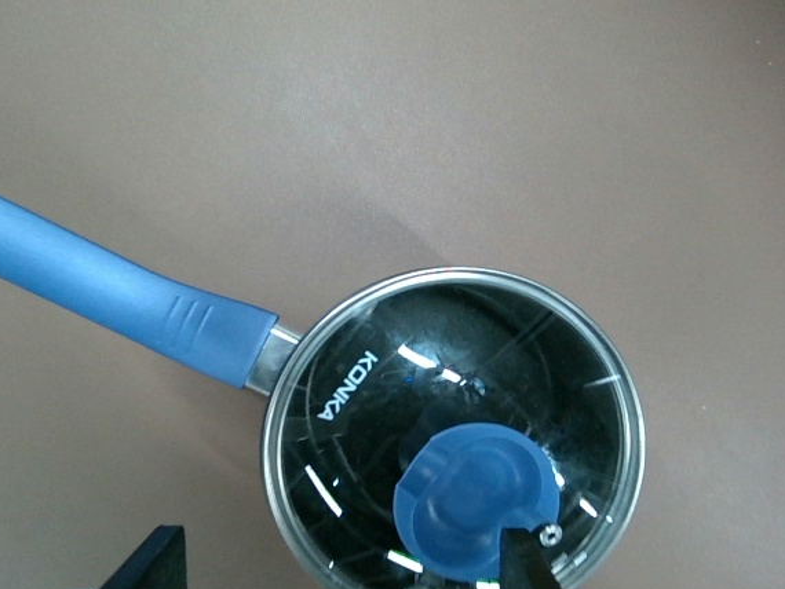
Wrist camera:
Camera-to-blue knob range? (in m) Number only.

0.202

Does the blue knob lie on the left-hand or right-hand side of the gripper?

right

